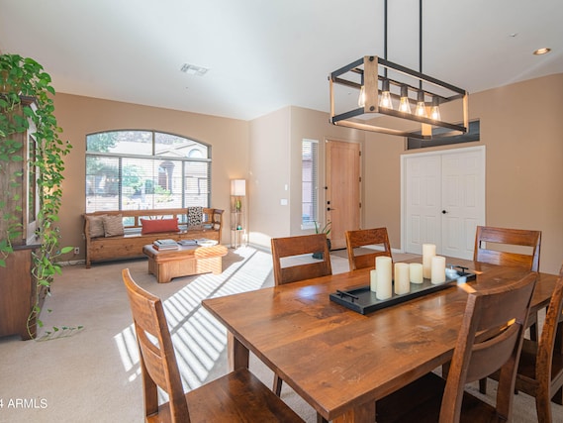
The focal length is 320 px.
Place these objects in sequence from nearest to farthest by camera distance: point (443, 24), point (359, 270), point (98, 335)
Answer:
point (359, 270) < point (98, 335) < point (443, 24)

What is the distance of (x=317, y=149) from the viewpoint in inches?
252

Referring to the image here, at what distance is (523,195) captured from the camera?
462 centimetres

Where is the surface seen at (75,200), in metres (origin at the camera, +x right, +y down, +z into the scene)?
(-3.55, -0.19, 5.66)

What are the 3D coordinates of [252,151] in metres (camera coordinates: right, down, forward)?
(-0.64, -1.37, 7.27)

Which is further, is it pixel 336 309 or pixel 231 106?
pixel 231 106

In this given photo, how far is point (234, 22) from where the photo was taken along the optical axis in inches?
136

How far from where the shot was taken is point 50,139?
278 centimetres

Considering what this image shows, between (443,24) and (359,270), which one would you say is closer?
(359,270)

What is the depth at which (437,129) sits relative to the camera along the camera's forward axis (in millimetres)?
5566

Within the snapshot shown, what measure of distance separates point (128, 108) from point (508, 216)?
6.76 meters

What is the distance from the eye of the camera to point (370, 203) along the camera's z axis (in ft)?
22.8

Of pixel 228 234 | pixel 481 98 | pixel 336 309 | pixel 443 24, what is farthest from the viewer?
pixel 228 234

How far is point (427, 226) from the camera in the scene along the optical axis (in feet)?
19.4

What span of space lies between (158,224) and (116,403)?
440 cm

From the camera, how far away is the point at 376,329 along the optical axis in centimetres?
114

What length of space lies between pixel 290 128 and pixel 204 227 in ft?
8.64

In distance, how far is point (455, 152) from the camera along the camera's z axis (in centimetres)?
542

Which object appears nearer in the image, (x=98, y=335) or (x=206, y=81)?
(x=98, y=335)

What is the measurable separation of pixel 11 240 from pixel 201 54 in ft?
9.87

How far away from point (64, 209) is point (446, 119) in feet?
22.1

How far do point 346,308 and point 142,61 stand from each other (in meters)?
4.51

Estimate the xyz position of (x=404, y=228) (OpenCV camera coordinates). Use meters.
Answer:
(2.46, 0.34, 6.30)
